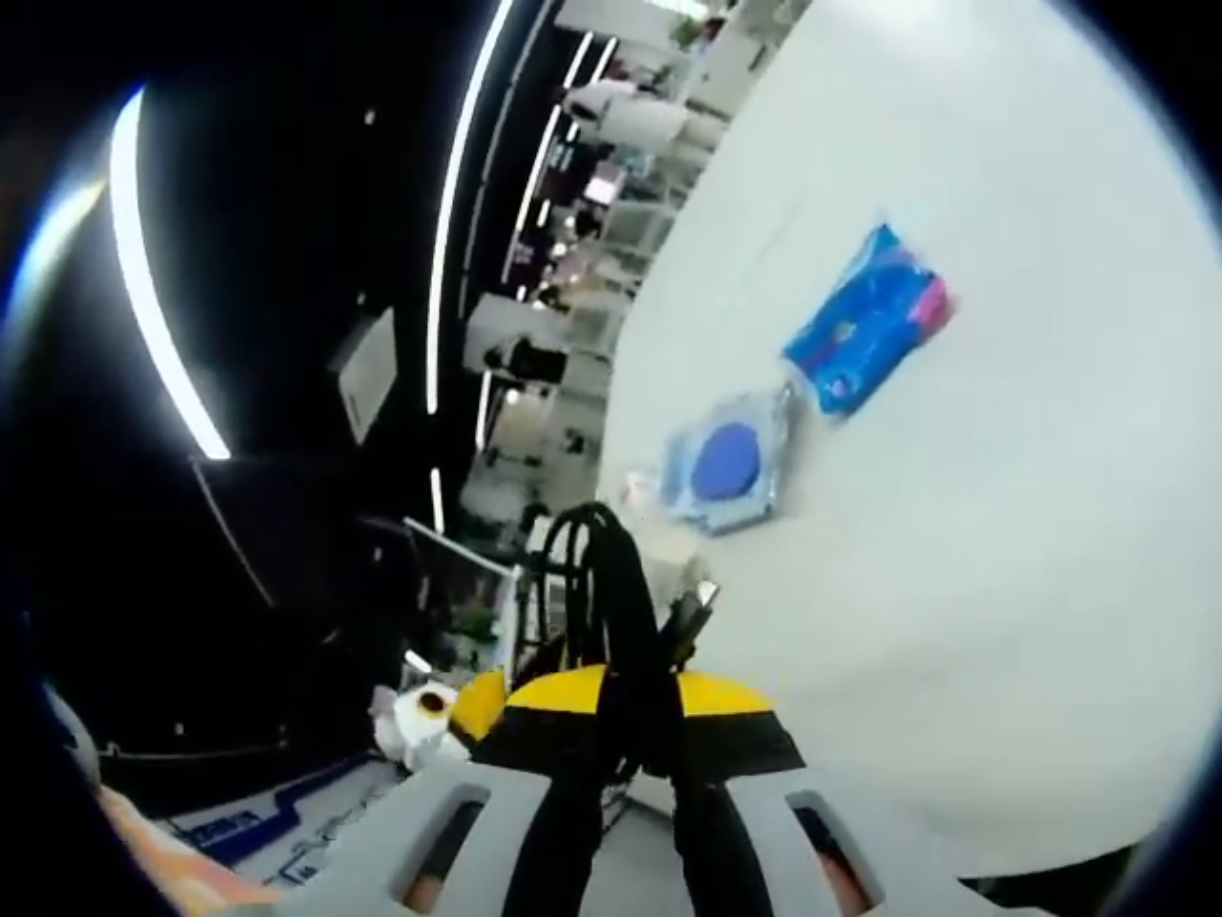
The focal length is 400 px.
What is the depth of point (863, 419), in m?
0.232
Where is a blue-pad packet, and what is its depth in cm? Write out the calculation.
Location: (722, 463)
Opposite edges: (709, 534), (735, 398)
Apparent span = √((735 - 709)² + (534 - 398)²) = 138 px
Real span ≈ 13.4 cm
Depth = focal length · real span / apparent span = 400 · 13.4 / 138 = 38.8 cm
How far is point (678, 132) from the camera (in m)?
1.820
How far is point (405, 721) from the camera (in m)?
0.225
